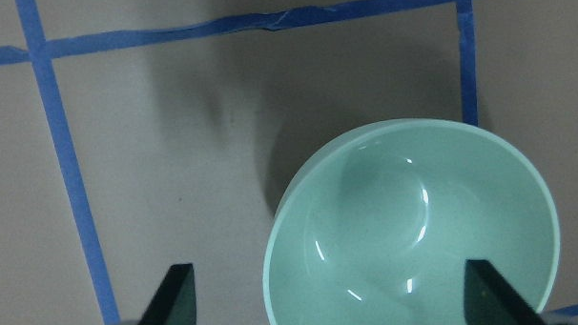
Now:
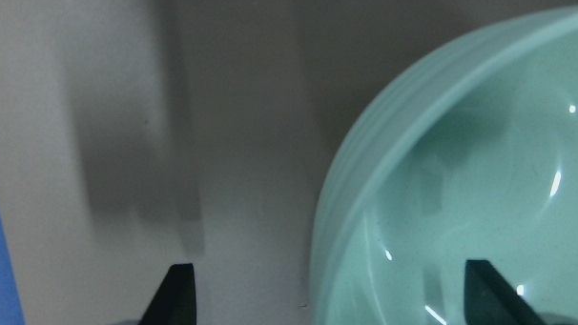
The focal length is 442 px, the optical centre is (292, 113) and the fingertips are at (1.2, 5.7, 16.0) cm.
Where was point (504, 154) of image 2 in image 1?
[380, 191]
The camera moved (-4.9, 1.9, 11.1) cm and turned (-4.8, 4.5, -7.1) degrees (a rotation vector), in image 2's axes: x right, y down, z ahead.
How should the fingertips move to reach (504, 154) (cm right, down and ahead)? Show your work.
In image 1: (380, 191)
Lens distortion: small
Without the rotation = (380, 191) rotated by (4.8, -4.5, 7.1) degrees = (336, 161)
Disparity in x = 336 - 504 = -168 px
Pixels from centre = 336 - 292 = 44 px
Depth = (focal length × move right - pixels from centre × move ahead) / disparity = (442 × (-4.9) - 44 × 11.1) / (-168) = (-2165.8 - 488.4) / (-168) = -2654.2 / (-168) = 15.8 cm
Right of the camera = (x - centre x) × depth / focal length = (504 - 292) × 15.8 / 442 = 7.6 cm
Down from the camera = (y - centre y) × depth / focal length = (154 - 113) × 15.8 / 442 = 1.5 cm
Offset = (right, down, depth) - fingertips = (7.6, 1.5, 15.8) - (1.2, 5.7, 16.0) = (6.4, -4.2, -0.2) cm
Would the fingertips close on that exact spot? no
